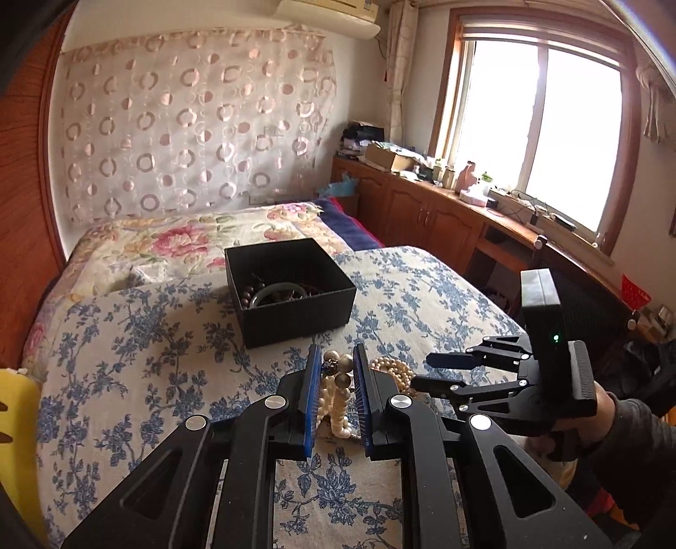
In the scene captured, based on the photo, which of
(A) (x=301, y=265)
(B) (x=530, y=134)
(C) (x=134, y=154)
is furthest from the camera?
(C) (x=134, y=154)

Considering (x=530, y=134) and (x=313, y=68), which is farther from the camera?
(x=313, y=68)

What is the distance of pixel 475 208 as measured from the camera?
1227mm

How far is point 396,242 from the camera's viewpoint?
70.03 inches

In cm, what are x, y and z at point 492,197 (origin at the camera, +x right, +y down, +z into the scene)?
(102.4, -59.4, 142.0)

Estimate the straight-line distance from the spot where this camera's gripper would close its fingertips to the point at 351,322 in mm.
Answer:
195

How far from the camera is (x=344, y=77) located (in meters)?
1.717

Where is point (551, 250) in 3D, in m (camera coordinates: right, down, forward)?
(0.672, -0.116, 0.606)

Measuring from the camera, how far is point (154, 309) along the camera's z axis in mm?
280

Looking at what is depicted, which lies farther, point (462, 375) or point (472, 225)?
point (472, 225)

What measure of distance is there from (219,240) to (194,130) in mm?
1151

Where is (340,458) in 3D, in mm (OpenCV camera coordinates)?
(3, 142, 182)

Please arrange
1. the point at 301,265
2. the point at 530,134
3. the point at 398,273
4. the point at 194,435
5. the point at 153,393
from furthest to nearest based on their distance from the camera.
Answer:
the point at 530,134, the point at 398,273, the point at 301,265, the point at 153,393, the point at 194,435

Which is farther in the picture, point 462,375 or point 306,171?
point 306,171

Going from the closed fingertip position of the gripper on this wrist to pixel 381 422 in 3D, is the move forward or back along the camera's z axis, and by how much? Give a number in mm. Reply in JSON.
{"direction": "back", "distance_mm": 58}

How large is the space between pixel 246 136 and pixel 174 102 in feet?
2.192

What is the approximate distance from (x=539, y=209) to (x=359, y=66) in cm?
189.4

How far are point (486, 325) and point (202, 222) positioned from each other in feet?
4.134

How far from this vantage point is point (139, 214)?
153.6cm

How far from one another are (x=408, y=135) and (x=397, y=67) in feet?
2.124

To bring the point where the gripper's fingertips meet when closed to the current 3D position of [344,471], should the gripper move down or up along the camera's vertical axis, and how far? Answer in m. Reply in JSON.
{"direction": "down", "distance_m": 0.115}

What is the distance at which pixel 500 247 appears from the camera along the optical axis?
1.139 meters

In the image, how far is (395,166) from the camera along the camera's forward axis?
1.668 metres

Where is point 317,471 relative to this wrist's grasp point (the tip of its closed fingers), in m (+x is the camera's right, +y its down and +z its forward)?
(-0.016, 0.113, 0.040)

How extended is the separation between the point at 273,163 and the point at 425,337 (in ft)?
6.678

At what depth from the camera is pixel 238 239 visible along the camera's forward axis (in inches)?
42.37

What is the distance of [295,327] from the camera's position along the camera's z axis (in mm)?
275
